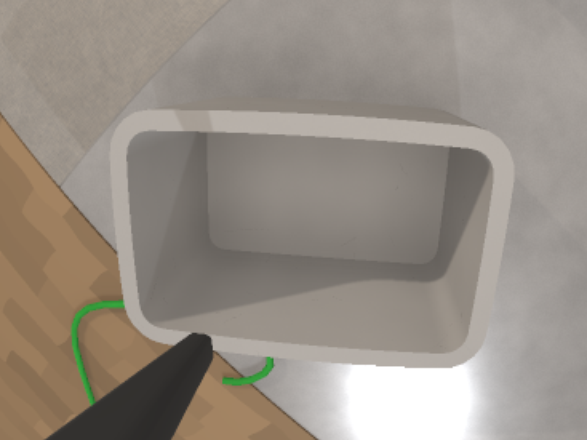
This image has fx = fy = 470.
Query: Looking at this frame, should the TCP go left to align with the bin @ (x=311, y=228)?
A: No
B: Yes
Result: B: Yes
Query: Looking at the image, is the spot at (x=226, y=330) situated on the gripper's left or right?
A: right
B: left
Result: B: left
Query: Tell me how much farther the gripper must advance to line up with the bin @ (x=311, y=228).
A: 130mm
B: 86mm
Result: A: 130mm
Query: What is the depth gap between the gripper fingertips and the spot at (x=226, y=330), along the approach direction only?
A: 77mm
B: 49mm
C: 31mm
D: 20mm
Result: B: 49mm
